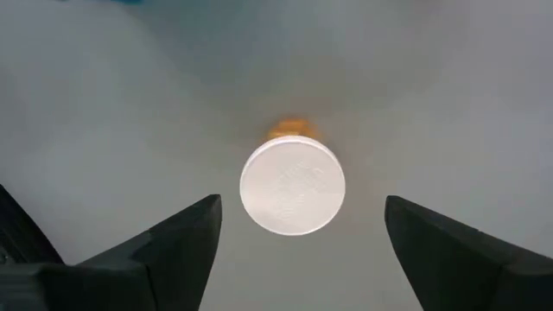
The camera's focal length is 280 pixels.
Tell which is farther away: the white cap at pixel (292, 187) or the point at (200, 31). The point at (200, 31).
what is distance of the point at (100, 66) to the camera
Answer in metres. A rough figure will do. 0.17 metres.
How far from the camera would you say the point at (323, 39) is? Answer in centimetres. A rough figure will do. 16 centimetres.
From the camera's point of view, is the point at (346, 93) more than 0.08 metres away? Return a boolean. True
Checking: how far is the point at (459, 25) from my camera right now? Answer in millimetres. 158 millimetres.
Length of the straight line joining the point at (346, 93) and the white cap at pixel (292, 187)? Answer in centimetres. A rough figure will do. 9 centimetres.
